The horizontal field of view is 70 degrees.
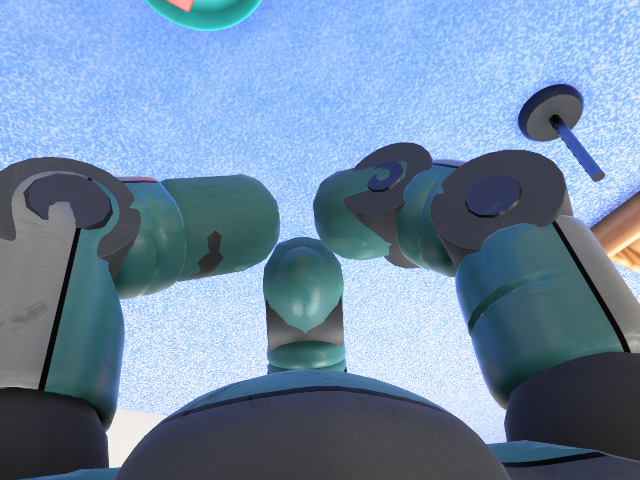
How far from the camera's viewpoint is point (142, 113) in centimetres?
49.5

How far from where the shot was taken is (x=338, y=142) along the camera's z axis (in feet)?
1.76

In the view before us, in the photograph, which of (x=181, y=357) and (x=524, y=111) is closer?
(x=524, y=111)

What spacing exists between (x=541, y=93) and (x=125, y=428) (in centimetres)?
122.7

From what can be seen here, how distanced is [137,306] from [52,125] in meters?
0.33

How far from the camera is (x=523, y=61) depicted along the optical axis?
0.48m

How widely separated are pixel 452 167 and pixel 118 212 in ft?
0.21

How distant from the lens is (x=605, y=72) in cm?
49.5

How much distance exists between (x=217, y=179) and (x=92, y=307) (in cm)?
4.2

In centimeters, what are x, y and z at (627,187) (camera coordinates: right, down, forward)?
(41.4, -7.1, 62.0)

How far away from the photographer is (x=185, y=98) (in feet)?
1.59

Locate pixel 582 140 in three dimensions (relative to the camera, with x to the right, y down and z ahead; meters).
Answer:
(0.319, -0.121, 0.558)

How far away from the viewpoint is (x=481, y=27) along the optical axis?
452 mm

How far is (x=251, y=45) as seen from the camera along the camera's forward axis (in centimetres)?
45.0

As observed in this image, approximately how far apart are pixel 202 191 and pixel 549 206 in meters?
0.06

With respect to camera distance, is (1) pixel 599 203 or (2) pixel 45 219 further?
(1) pixel 599 203

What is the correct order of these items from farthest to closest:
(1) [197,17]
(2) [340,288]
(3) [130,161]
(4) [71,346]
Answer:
(3) [130,161] → (1) [197,17] → (2) [340,288] → (4) [71,346]

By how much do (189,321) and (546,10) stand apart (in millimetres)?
660

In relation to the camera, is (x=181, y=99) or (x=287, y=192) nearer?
(x=181, y=99)

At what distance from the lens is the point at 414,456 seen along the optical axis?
0.101 ft

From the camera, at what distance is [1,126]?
495mm

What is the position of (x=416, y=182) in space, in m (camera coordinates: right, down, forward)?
(0.019, -0.012, 0.092)

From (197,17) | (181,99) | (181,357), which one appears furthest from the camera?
(181,357)
